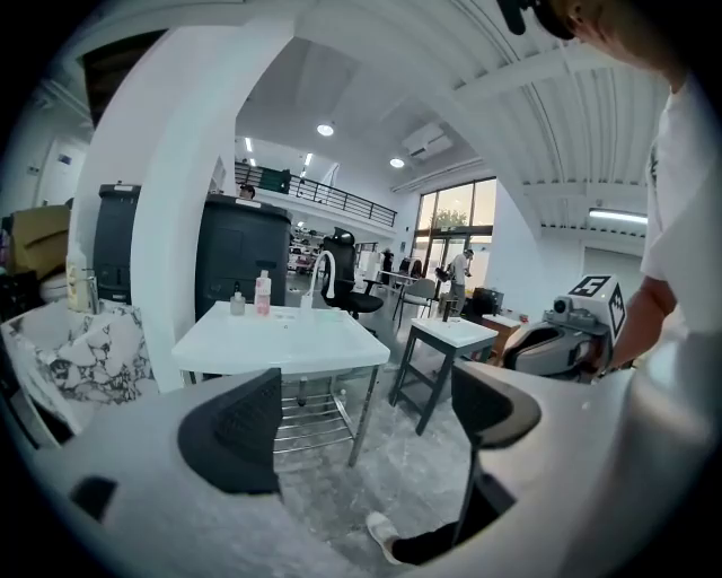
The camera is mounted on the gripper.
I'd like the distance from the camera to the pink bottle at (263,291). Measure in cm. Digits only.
70.0
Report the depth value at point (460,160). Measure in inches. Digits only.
160.2
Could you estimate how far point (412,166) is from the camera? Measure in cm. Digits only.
557.2
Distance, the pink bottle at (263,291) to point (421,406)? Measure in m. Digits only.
1.303
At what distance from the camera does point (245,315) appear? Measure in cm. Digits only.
68.1
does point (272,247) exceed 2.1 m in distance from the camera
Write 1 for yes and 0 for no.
0
